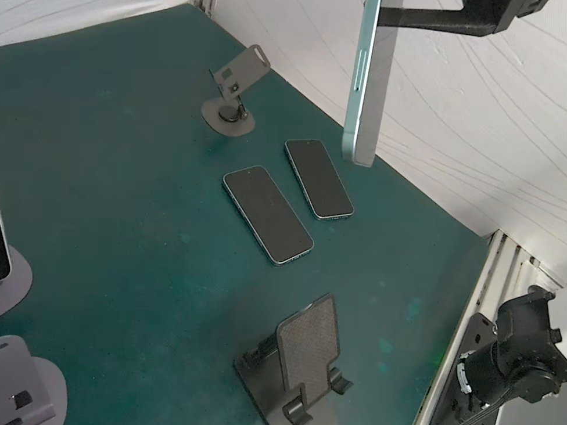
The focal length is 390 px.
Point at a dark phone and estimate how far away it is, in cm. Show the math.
Pixel: (258, 198)
Opposite edges: (239, 170), (296, 257)
Size in pixels = sqrt((296 - 239)**2 + (257 - 170)**2) = 104 px
Real size ~ 14.4 cm
Distance from the camera = focal length * real size / size in pixels = 390 * 14.4 / 104 = 54.0 cm
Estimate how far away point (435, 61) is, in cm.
62.6
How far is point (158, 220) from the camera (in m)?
0.474
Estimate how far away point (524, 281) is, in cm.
65.4
